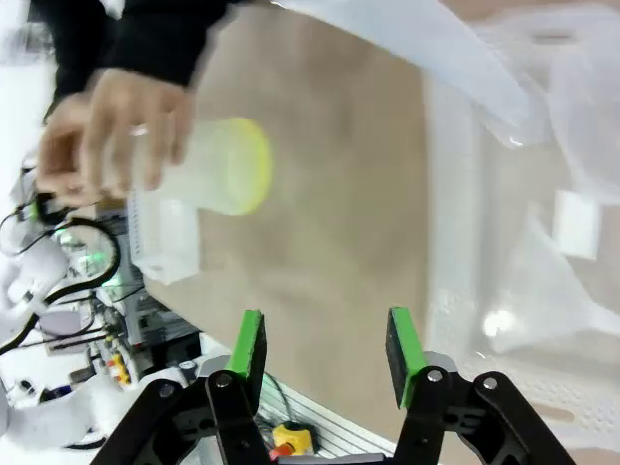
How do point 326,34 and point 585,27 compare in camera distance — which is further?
point 326,34

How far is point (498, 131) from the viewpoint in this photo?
0.914 feet

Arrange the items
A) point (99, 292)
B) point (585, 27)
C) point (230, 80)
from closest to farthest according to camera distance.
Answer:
point (585, 27)
point (230, 80)
point (99, 292)

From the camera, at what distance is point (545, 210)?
258 mm

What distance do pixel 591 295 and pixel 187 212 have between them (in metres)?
0.622

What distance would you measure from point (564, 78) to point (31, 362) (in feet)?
14.499

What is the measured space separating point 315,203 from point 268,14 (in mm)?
290

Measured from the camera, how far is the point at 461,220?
1.036 feet

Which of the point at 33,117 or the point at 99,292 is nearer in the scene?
the point at 99,292

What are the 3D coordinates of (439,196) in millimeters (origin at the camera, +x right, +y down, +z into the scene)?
(123, -35, 329)

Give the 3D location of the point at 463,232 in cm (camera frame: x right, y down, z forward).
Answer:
(14.2, 0.0, 31.5)

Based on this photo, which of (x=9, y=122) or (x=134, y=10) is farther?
(x=9, y=122)

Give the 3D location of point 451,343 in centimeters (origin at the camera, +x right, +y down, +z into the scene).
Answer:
(14.2, 11.1, 33.2)

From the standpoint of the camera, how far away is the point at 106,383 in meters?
0.723

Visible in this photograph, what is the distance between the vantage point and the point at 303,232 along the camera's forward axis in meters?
0.464

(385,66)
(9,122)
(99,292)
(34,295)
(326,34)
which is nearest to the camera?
(385,66)

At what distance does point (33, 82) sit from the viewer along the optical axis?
2917 millimetres

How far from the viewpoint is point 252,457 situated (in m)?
0.074

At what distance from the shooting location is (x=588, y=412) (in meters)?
0.227

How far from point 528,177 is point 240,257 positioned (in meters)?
0.436

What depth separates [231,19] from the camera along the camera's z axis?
0.523 m

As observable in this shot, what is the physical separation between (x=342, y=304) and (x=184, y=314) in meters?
0.471

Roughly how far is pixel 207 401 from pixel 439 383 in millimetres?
70
